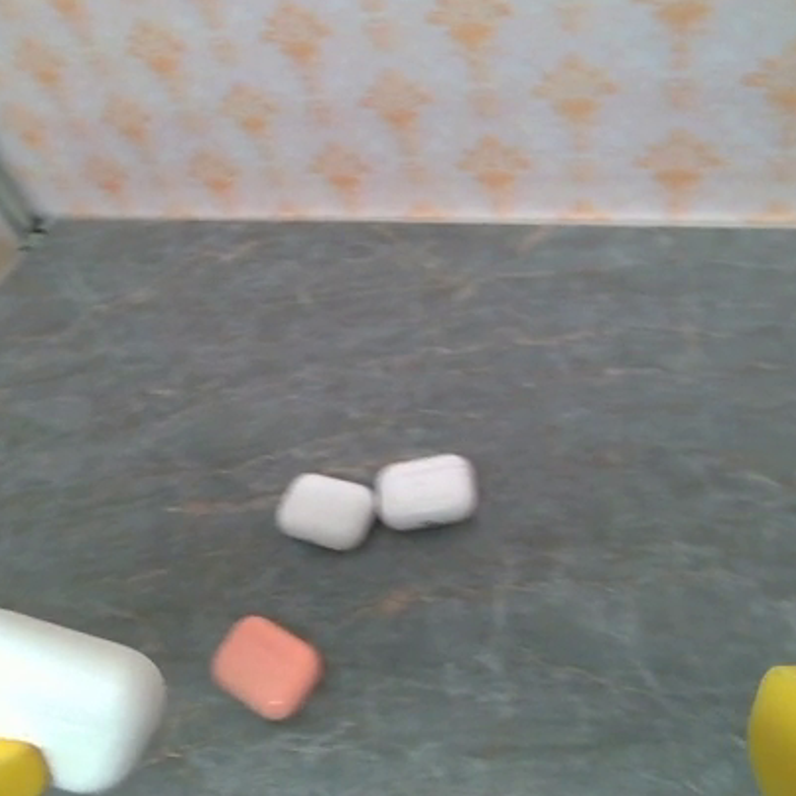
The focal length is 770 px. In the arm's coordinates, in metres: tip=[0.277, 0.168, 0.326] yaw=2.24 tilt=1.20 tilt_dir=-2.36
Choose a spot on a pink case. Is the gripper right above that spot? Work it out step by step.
Pink case: pixel (266, 666)
Going straight down, the gripper lands: below the picture
Gap right in the picture ~ -0.143 m
Gap up in the picture ~ 0.142 m
Picture right, in the arm's axes = (cos(yaw), sin(yaw)) = (cos(2.24), sin(2.24)) = (-0.620, 0.784)
Picture up, in the arm's axes = (-sin(yaw), cos(yaw)) = (-0.784, -0.620)
Move = gap right * picture right + gap up * picture up = -0.143 * (-0.620, 0.784) + 0.142 * (-0.784, -0.620) = (-0.023, -0.200) m
Target = tip + move = (0.277, 0.168) + (-0.023, -0.200) = (0.254, -0.032) m
Length of the move = sqrt((-0.023)**2 + (-0.200)**2) = 0.201 m
Lined up (within 0.02 m)? 0.201 >= 0.02, so no
